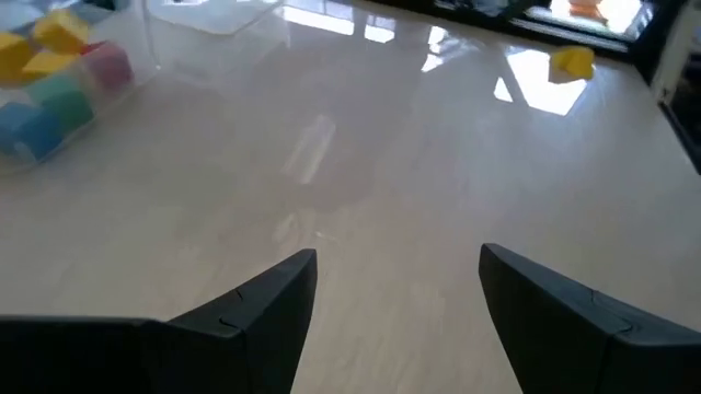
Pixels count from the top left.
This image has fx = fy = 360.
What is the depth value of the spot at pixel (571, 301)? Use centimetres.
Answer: 7 centimeters
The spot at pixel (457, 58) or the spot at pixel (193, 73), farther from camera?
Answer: the spot at pixel (457, 58)
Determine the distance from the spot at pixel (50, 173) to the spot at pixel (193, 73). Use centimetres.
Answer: 17 centimeters
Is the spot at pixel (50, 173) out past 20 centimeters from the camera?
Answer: yes
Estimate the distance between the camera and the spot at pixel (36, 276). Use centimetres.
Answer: 22 centimeters
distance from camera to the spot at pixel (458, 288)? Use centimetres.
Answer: 25 centimeters
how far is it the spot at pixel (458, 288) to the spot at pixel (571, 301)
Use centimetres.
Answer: 19 centimeters
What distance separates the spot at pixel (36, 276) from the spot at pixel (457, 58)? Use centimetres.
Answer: 50 centimeters
